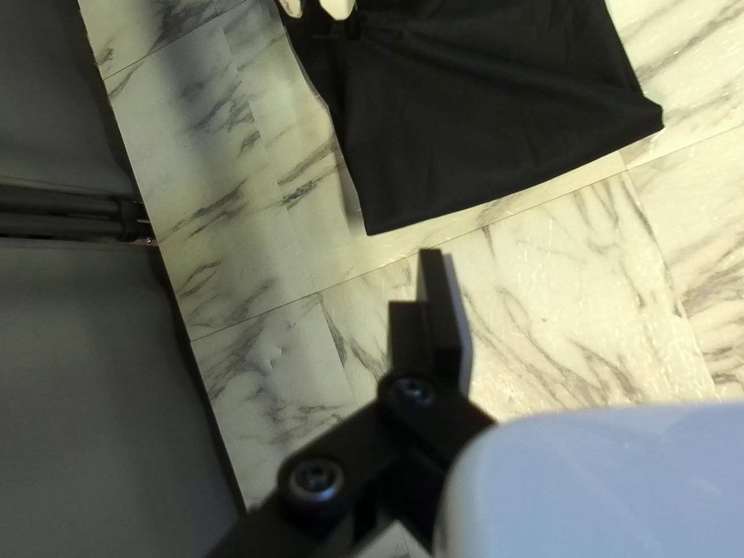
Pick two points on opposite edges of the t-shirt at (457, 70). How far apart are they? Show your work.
True size ≈ 25.9 cm
Edge pixels: (332, 121), (607, 10)
Apparent size = √((607 − 332)² + (121 − 10)²) = 297 px
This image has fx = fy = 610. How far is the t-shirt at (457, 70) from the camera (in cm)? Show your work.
Distance from the camera = focal length × true size / apparent size = 610 × 25.9 / 297 = 53.2 cm
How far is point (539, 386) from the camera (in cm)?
54.6
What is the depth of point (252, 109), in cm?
62.4
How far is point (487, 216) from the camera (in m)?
0.56
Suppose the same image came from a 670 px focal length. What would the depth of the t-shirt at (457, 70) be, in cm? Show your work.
Distance from the camera = focal length × true size / apparent size = 670 × 25.9 / 297 = 58.4 cm
